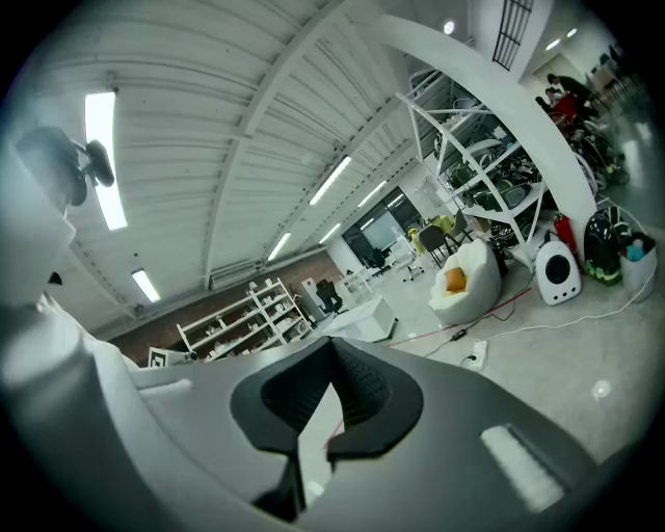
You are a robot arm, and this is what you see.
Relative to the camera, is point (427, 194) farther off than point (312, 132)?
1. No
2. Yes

2

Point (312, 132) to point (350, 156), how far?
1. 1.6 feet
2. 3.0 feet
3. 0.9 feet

2

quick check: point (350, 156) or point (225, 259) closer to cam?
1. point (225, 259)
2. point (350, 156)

2

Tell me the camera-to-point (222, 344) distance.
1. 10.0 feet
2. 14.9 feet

1

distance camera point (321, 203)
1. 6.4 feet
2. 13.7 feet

2

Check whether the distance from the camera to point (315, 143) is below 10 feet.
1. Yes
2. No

1

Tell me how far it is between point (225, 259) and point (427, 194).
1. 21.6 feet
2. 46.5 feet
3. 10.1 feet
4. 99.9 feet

1

